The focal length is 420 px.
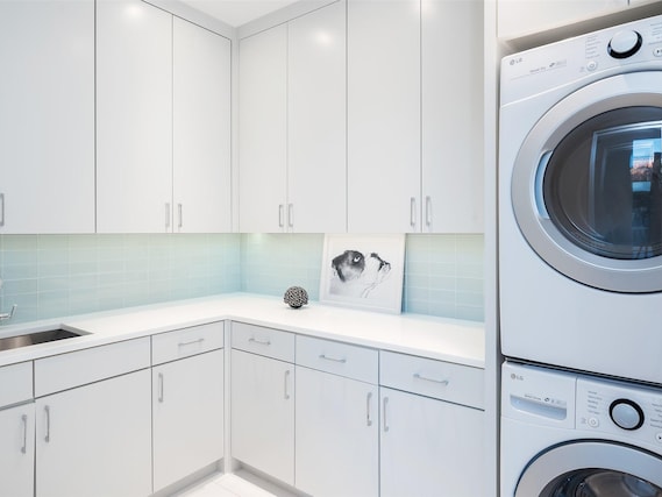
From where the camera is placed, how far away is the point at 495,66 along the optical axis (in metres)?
1.42

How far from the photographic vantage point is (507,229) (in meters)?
1.34

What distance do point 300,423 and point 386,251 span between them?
1037mm

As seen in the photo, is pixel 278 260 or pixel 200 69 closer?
pixel 200 69

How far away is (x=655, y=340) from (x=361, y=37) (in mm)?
1839

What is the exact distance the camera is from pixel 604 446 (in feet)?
3.91

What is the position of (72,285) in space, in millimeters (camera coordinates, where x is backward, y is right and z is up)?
(-2276, -1426, -205)

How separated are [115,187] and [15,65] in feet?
2.14

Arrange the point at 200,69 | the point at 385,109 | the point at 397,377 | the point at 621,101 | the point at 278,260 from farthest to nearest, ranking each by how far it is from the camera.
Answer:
1. the point at 278,260
2. the point at 200,69
3. the point at 385,109
4. the point at 397,377
5. the point at 621,101

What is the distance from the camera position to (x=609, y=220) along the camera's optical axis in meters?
1.19

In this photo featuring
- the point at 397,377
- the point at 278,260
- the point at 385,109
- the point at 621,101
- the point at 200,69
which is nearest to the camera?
the point at 621,101

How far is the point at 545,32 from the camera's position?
137 cm

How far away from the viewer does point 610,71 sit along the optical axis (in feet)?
3.83

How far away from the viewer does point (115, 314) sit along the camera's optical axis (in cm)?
232

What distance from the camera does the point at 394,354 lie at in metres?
1.76

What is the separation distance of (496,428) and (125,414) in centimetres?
157

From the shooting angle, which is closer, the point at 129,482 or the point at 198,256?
the point at 129,482

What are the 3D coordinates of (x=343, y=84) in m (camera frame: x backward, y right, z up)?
(-2.27, 0.07, 0.88)

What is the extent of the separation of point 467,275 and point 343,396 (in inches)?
35.5

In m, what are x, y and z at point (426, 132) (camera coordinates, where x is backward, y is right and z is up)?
(-2.02, 0.45, 0.55)

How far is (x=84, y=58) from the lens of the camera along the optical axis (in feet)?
6.53

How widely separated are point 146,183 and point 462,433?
1960 mm
